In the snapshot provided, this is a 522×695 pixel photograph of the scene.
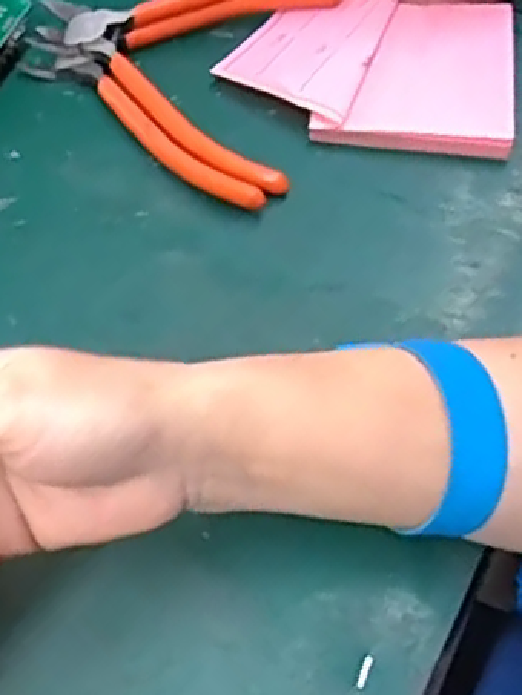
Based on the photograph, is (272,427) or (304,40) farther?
(304,40)

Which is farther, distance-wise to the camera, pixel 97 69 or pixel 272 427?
pixel 97 69

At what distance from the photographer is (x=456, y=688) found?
1.514 ft

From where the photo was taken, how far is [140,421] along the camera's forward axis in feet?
0.843

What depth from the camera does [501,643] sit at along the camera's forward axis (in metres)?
0.485

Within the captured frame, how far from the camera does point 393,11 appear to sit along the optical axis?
43.9cm

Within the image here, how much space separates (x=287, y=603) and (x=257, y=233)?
0.492 ft

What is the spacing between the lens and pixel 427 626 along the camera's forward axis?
1.026ft

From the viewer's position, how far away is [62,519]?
28.3 cm

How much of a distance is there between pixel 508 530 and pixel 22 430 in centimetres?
15.8

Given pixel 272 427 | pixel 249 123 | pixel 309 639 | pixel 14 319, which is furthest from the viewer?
pixel 249 123

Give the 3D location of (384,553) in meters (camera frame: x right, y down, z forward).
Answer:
(0.040, 0.067, 0.321)

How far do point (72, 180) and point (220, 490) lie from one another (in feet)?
0.606

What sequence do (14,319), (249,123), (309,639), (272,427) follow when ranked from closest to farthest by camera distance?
(272,427) → (309,639) → (14,319) → (249,123)

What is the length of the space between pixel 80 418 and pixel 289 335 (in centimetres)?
13.5

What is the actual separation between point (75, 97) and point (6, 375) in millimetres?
220

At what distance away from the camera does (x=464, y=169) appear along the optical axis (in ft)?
1.337

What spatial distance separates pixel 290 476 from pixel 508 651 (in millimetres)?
250

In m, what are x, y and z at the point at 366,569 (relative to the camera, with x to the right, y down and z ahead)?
(0.034, 0.073, 0.321)

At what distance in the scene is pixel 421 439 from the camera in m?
0.285

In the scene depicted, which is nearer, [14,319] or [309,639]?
[309,639]

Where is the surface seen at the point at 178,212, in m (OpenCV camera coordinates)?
(-0.035, -0.057, 0.396)

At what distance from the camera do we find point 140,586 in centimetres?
32.0
